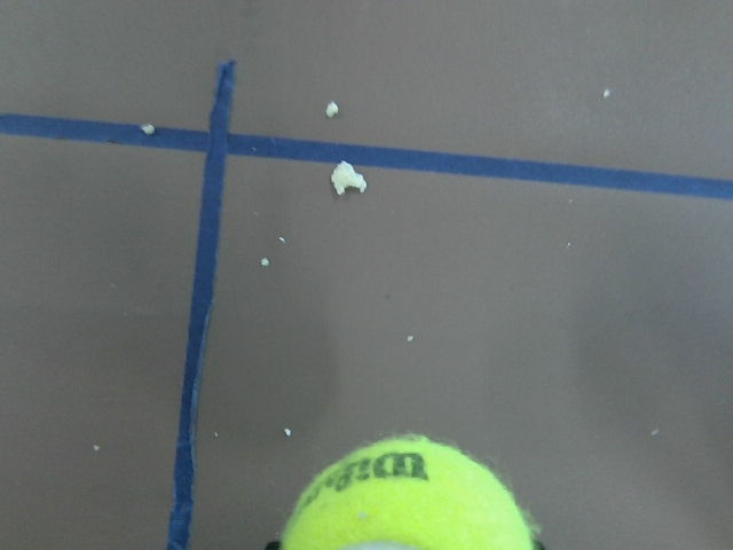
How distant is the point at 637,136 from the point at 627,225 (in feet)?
0.15

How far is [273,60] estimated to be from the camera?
26.1cm

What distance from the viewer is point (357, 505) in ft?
0.42

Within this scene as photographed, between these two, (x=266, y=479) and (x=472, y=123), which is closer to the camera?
(x=266, y=479)

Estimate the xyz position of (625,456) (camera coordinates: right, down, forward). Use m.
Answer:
(0.126, 0.087, 0.258)

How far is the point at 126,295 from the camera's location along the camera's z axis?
0.25 meters

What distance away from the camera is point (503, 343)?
25.8cm

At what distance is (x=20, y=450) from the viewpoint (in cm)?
23.8

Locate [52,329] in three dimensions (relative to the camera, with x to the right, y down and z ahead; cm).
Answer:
(-14.5, 2.4, 24.4)

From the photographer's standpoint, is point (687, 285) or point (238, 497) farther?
point (687, 285)

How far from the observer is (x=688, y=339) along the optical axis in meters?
0.27

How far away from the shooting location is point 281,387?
249 mm

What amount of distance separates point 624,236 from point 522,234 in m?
0.05

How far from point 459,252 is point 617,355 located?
9.3 centimetres

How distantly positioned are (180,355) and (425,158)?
151 mm

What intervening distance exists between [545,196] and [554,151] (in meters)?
0.02

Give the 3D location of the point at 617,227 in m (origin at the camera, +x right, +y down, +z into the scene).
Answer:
(0.126, -0.025, 0.267)

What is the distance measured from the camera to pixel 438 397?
254 millimetres

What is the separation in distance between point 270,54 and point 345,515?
21.8 centimetres

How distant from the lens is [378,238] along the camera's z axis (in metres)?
0.26
